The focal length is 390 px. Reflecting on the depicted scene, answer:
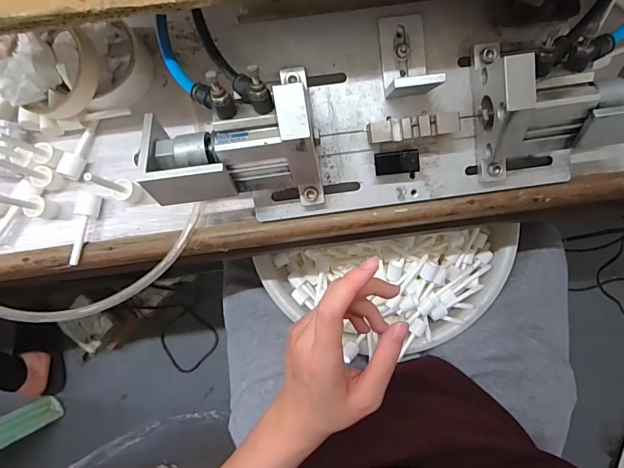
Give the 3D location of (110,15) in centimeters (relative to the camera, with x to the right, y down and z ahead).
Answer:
(-12.3, -13.6, 25.5)

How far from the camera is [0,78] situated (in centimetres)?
35.7

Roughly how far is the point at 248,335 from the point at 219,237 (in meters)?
0.23

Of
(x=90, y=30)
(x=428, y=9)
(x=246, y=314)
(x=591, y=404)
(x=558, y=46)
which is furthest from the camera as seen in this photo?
(x=591, y=404)

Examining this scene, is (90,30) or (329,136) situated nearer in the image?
(329,136)

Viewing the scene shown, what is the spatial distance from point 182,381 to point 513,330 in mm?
881

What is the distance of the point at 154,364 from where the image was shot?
3.562 feet

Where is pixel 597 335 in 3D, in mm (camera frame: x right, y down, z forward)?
(788, 280, 1005)

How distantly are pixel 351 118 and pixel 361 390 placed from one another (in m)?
0.21

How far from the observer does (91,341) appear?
103.0 cm

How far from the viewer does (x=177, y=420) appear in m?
0.87

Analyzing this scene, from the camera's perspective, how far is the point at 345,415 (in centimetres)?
27.5

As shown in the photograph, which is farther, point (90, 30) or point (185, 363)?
point (185, 363)

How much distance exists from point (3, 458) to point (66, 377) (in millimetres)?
412

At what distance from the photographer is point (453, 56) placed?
31.0 cm

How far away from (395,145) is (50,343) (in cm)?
113.0

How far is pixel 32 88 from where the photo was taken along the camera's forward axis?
0.35m

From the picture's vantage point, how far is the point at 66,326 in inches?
41.89

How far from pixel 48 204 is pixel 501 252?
515 mm

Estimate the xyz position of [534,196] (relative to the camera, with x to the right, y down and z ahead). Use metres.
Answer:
(0.202, -0.034, 0.334)

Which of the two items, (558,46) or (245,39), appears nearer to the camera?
(558,46)

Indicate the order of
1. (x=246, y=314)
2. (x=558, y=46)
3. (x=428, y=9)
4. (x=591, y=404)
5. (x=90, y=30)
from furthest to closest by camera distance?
(x=591, y=404) → (x=246, y=314) → (x=90, y=30) → (x=428, y=9) → (x=558, y=46)

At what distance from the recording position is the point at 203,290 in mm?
1078
